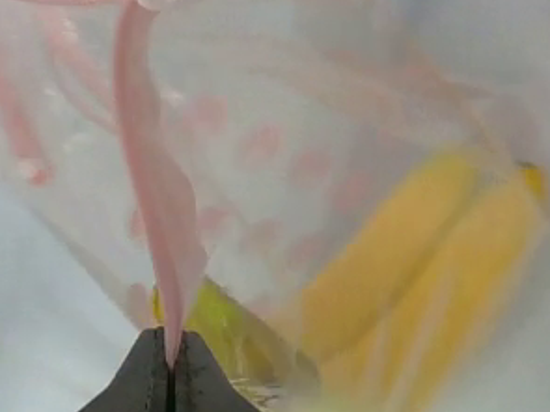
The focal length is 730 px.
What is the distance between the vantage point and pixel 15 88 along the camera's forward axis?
505 mm

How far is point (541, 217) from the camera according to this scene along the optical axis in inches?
14.87

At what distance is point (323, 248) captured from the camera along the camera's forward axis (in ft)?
1.31

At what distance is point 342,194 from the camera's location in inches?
15.96

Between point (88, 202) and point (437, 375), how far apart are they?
261mm

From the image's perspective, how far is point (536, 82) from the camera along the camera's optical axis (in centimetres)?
40.5

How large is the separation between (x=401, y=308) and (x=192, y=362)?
256 mm

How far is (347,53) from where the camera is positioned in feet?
1.44

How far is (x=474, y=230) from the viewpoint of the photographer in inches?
14.62

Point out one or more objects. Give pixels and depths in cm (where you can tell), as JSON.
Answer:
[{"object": "zipper", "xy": [146, 164]}, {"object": "bananas", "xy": [426, 276], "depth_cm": 36.9}]

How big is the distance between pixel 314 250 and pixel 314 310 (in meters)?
0.04

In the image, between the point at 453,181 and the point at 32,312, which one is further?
the point at 32,312

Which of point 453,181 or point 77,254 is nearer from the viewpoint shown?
point 453,181

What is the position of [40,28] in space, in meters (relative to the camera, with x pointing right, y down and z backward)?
(-0.164, -0.124, -0.504)

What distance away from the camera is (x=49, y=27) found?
1.647 ft

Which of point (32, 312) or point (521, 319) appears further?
point (32, 312)

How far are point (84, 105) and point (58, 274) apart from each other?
0.397 feet

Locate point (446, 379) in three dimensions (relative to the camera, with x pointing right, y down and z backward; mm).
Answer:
(84, 87, -383)
